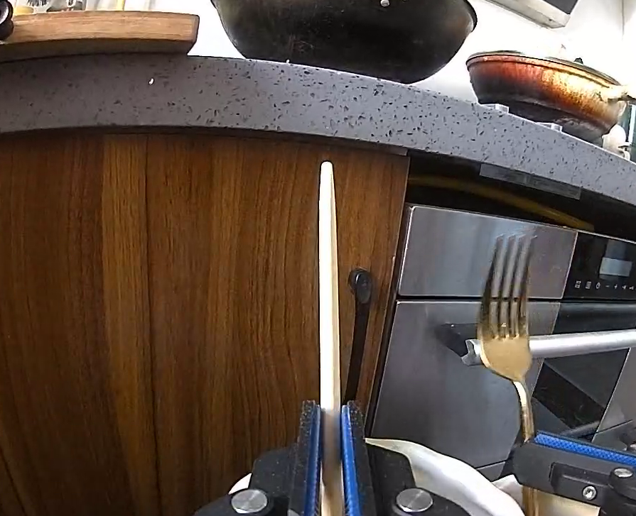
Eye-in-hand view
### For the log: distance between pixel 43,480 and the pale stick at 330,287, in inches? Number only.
13.4

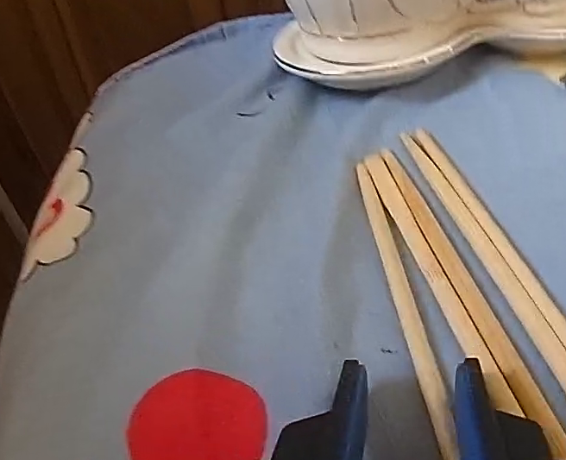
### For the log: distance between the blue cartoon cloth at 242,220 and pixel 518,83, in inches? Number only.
5.7

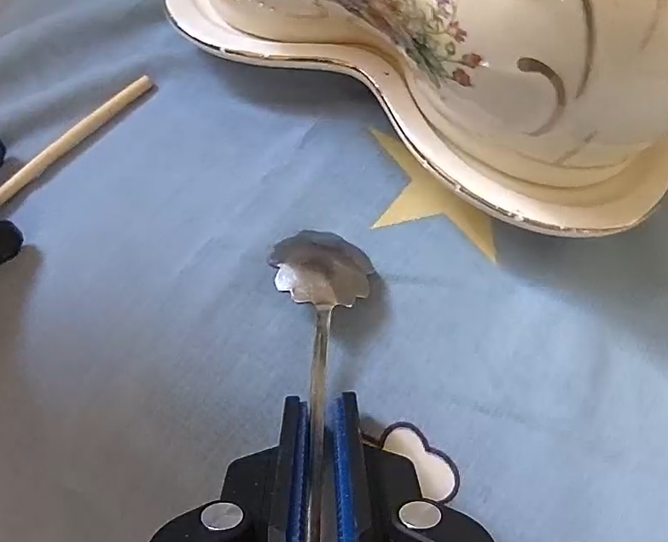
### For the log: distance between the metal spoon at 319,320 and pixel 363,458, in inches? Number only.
1.8

